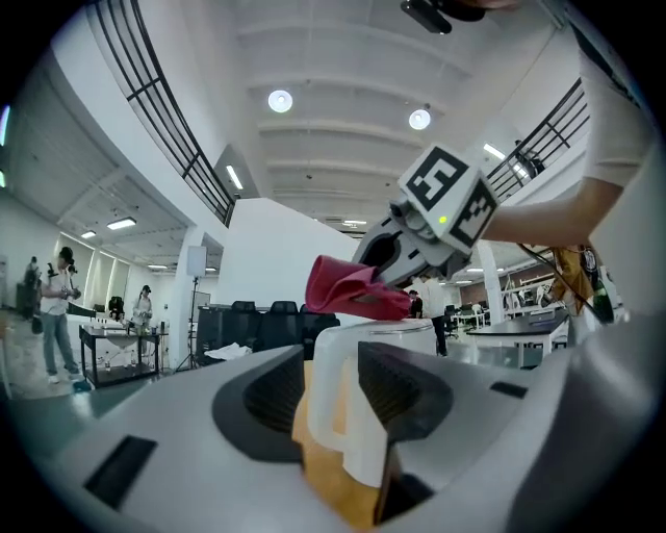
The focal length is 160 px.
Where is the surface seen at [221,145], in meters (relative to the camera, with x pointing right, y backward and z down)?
(-2.581, -2.636, -2.826)

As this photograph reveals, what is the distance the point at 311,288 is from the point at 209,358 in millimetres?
2067

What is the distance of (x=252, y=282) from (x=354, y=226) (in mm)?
5295

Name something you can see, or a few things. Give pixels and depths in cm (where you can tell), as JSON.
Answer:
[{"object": "crumpled red cloth", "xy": [350, 289], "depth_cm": 17.6}, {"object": "white kettle", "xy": [383, 329]}]

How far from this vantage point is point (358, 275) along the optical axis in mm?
180

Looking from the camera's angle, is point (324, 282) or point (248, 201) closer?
point (324, 282)

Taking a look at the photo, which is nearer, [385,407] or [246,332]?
[385,407]

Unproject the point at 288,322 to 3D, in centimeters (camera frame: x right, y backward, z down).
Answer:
(-59.3, -202.7, 75.4)

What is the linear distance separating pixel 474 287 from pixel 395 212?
29.610 feet

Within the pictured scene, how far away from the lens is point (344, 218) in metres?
6.809

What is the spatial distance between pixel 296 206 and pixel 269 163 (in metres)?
2.191

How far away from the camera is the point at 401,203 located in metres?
0.154

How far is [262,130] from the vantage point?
358.7 cm

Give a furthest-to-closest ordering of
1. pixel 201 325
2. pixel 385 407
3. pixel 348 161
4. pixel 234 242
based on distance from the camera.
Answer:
pixel 348 161, pixel 234 242, pixel 201 325, pixel 385 407

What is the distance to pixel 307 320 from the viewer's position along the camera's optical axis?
230.6 centimetres

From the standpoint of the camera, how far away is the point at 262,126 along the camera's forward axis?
3.484 metres

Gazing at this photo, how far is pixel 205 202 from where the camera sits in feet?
8.541

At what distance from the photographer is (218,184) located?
2824 millimetres
